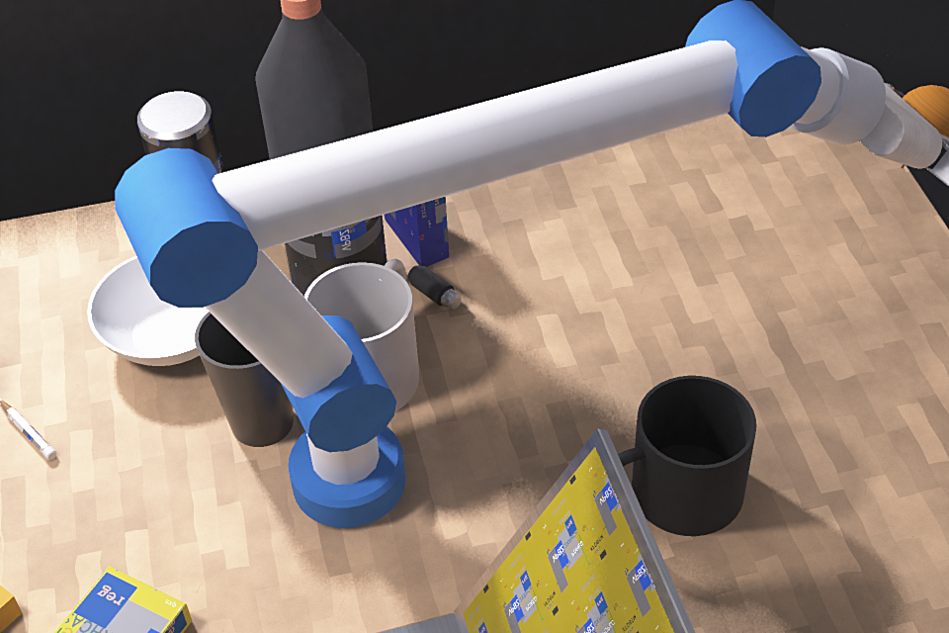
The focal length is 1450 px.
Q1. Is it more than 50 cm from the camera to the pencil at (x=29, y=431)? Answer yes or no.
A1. Yes.

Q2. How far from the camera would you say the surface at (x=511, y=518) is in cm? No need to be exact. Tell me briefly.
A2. Somewhere near 113 cm.

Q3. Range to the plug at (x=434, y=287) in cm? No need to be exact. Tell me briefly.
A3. It's roughly 128 cm from the lens.

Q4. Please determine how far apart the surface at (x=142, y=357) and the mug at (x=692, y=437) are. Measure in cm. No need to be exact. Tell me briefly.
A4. approx 46 cm

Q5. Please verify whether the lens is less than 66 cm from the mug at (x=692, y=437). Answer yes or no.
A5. No.

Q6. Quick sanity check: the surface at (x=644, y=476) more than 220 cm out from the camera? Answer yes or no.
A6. No.

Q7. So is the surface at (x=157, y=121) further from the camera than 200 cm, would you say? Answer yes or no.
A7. No.

